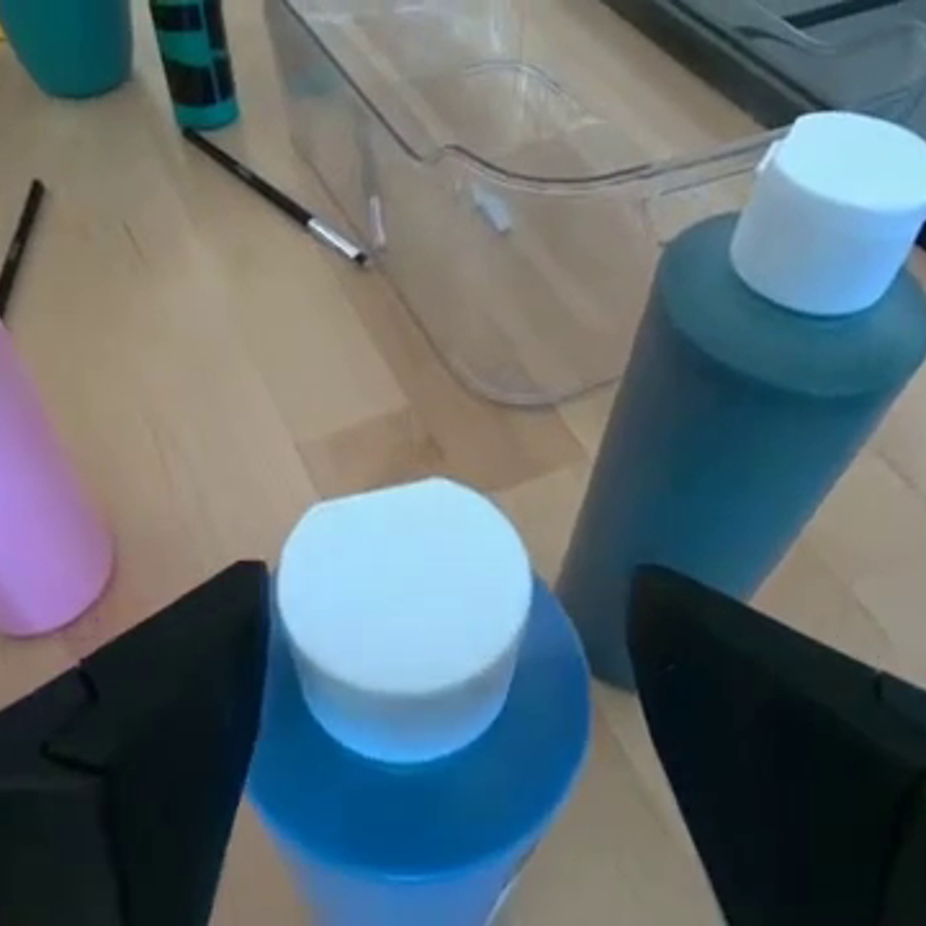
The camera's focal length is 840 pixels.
Q1. If motion from the grey bottle at (757, 438)'s position to the white cap at (407, 605)'s position continued one more equal step, would it end up to the left or right of the white cap at (407, 605)?
a: right b: left
A1. b: left

Q2. Splitting the image down the middle and listing items per half, on which half's list, right or left, does the grey bottle at (757, 438) appear?
a: right b: left
A2. a: right

